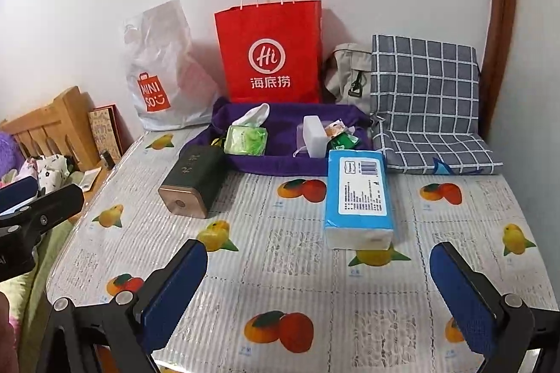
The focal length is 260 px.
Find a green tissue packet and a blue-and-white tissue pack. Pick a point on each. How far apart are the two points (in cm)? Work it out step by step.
Green tissue packet: at (243, 139), depth ≈ 46.8 cm
Blue-and-white tissue pack: at (357, 199), depth ≈ 35.4 cm
Gap across the image ≈ 21.2 cm
Depth gap = 46.8 − 35.4 = 11.4 cm
Straight-line distance = √(gap across the image² + depth gap²) = √(21.2² + 11.4²) = 24.1 cm
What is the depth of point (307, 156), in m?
0.51
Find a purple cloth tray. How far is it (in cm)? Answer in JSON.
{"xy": [281, 124], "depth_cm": 60.6}
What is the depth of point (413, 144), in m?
0.52
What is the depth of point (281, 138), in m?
0.57
